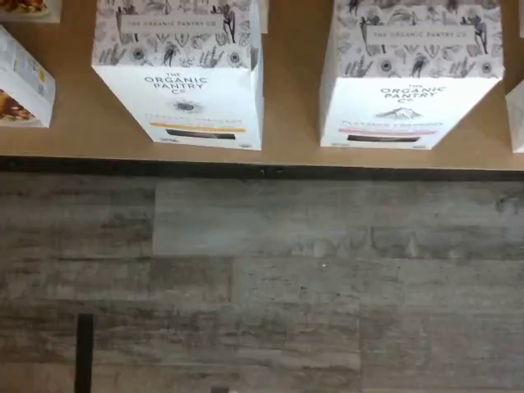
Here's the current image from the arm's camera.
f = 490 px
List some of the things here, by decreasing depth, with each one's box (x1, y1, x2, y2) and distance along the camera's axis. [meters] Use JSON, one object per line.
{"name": "white patterned food box", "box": [0, 26, 56, 128], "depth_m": 0.497}
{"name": "white patterned food box", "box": [93, 0, 264, 150], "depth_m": 0.372}
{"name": "white patterned food box", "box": [320, 0, 504, 150], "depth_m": 0.363}

